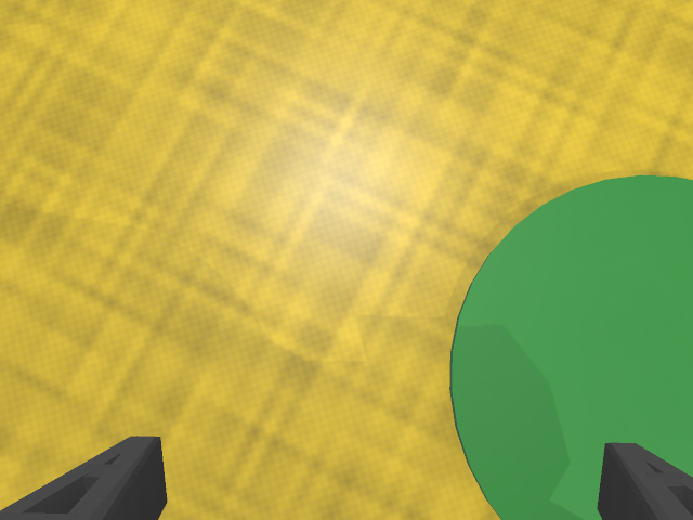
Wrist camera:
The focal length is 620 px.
Question: How much extra depth does the spot at pixel (248, 28) have over the spot at pixel (523, 478) in m? Round it.
Answer: ~0.03 meters

Question: What's the z-distance of the spot at pixel (104, 232) from the camera in m? Round it.
Answer: ~0.15 meters

Question: What's the range from the camera to the coaster near (646, 351) in m? Round it.
Answer: ~0.13 meters

Question: How much further from the camera does the spot at pixel (139, 62) appear to be than the spot at pixel (582, 447) in m? Round it.
Answer: ~0.03 meters

Question: In three-dimensional space, how far apart are the coaster near (646, 351) and the spot at pixel (139, 62) in m? Round it.
Answer: ~0.14 meters

Question: At what distance from the camera does the spot at pixel (659, 390) appear in m? Round it.
Answer: ~0.13 meters

